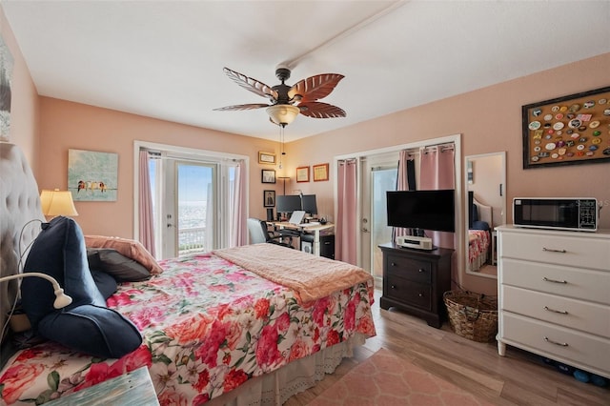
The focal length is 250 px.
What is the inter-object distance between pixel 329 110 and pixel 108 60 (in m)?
1.98

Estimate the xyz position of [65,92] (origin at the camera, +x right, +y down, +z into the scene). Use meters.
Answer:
(-2.72, -1.25, 2.78)

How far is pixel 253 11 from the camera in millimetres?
1586

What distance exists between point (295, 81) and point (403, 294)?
264 cm

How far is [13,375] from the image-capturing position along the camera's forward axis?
88cm

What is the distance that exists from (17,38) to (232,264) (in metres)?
2.40

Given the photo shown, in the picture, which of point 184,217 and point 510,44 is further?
point 184,217

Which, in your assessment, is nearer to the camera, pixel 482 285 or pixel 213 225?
pixel 482 285

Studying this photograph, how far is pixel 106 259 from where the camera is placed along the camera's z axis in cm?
171

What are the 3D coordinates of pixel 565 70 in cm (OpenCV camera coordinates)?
(231, -118, 218)

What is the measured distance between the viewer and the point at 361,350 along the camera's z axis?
221 cm

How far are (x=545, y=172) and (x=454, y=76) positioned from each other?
4.07 feet

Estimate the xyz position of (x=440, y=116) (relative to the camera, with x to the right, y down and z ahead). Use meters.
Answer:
(1.64, -1.04, 2.96)

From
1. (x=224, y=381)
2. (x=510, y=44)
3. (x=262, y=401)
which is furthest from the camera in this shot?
(x=510, y=44)

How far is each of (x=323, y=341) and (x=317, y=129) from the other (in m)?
3.35

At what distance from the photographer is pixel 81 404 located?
0.76m

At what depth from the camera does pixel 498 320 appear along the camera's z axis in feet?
7.23

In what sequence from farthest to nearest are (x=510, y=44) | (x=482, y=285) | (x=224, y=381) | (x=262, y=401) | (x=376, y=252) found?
(x=376, y=252) > (x=482, y=285) > (x=510, y=44) > (x=262, y=401) > (x=224, y=381)

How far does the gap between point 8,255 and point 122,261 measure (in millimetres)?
743

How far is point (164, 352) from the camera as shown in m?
1.14

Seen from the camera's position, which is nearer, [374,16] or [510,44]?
[374,16]

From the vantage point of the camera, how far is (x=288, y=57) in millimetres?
2098

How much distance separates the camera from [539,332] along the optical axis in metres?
1.92
